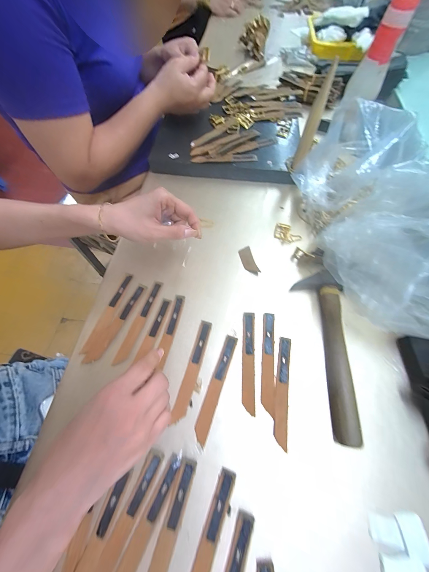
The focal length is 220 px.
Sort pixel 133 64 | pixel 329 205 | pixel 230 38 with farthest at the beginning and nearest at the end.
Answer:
pixel 230 38
pixel 133 64
pixel 329 205

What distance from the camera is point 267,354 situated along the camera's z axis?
29.0 cm

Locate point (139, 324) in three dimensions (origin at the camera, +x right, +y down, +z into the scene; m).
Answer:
(-0.105, 0.054, 0.309)

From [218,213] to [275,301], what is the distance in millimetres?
189

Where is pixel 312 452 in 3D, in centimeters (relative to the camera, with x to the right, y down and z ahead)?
(11.0, 18.6, 24.7)

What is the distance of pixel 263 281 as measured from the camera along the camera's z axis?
0.338 m

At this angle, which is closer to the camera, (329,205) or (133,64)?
(329,205)

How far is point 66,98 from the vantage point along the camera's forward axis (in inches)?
13.45

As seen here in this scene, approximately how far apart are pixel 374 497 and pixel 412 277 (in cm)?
22.9

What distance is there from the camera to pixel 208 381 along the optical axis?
27.6 cm

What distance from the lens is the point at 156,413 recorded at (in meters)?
0.209

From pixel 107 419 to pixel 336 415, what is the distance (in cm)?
24.0

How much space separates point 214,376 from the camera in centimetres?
27.8

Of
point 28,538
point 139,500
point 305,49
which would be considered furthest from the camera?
point 305,49

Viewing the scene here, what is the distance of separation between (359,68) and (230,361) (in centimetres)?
70.4

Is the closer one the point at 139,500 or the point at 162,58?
the point at 139,500

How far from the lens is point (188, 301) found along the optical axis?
32.3cm

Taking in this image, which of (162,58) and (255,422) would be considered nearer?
(255,422)

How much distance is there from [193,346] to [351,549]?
0.250 m

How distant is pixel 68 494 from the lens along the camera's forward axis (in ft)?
0.546

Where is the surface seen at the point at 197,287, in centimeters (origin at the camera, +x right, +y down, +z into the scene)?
(-2.7, 0.2, 34.0)

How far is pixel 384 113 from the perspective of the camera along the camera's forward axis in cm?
33.0

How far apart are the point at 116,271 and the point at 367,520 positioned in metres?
0.417
